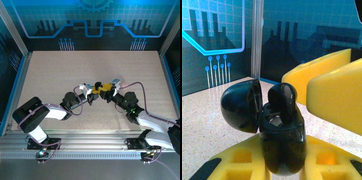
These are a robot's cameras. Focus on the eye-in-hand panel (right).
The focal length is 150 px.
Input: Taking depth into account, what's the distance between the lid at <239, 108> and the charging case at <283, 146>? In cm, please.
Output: Approximately 2.2 cm
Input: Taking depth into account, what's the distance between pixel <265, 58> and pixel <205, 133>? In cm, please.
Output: Approximately 52.1 cm
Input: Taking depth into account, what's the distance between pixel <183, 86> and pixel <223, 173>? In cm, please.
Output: Approximately 59.0 cm
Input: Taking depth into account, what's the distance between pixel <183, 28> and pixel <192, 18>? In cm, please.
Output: Approximately 4.9 cm
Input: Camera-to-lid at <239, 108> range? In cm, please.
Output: Approximately 5.9 cm
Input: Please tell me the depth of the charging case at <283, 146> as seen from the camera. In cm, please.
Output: Approximately 5.5 cm
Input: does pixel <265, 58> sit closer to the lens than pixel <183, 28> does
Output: Nope
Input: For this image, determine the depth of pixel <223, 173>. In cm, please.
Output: Approximately 5.4 cm
